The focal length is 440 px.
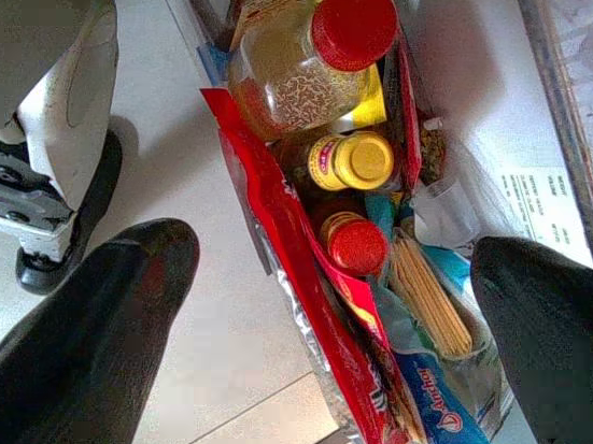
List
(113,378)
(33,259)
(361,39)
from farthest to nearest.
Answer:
(33,259) → (361,39) → (113,378)

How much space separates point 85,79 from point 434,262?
257 mm

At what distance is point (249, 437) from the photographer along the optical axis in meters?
0.690

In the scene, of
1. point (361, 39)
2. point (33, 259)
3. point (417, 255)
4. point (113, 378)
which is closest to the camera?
point (113, 378)

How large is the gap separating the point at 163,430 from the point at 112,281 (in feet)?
2.227

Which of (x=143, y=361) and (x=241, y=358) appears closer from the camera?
(x=143, y=361)

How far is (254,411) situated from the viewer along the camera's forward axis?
683mm

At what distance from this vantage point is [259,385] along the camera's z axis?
2.225ft

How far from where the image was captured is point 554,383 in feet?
0.238

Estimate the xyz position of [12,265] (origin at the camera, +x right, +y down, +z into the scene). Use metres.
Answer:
(-0.348, 0.053, 0.538)

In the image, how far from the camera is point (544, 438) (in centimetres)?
7.8

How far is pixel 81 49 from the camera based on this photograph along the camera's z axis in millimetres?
211

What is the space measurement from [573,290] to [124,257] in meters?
0.073

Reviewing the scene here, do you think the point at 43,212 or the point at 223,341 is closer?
the point at 43,212

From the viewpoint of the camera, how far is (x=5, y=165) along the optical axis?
0.280 metres

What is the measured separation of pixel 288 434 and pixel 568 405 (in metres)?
0.708

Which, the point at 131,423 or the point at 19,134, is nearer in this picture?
the point at 131,423

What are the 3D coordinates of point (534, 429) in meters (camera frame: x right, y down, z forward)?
(0.043, 0.038, 0.080)

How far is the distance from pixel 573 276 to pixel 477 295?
2.8 cm

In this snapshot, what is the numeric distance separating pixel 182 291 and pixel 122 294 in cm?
2.7

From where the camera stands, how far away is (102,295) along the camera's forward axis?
0.214 feet

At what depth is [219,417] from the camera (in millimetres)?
672

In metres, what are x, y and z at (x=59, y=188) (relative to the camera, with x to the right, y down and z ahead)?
(-0.155, -0.022, 0.287)
